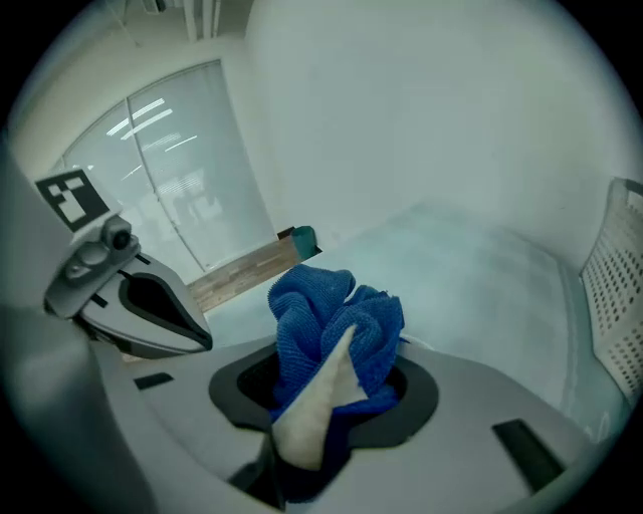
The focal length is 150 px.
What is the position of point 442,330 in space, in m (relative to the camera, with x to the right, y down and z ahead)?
(0.130, 0.081, 0.130)

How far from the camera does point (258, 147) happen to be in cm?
137.0

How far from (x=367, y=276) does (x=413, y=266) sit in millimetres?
75

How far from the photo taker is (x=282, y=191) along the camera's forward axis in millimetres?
1583

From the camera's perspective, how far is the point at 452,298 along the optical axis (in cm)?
15.5

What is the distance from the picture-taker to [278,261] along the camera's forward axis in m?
1.763

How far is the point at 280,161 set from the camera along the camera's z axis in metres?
1.246

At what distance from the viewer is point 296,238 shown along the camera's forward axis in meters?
1.547

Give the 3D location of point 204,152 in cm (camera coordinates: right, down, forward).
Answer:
(-126.7, -111.6, 118.2)

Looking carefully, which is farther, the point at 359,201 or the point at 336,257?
the point at 359,201

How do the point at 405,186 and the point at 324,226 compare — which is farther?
the point at 324,226

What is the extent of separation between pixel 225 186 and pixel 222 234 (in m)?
0.593

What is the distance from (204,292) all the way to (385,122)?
217.7cm

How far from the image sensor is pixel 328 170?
0.793 metres

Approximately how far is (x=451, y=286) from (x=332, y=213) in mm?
912

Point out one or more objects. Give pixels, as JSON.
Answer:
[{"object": "cloth", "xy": [332, 322]}]

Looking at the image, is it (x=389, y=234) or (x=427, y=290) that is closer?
(x=427, y=290)

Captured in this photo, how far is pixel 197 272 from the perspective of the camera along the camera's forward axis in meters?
1.719
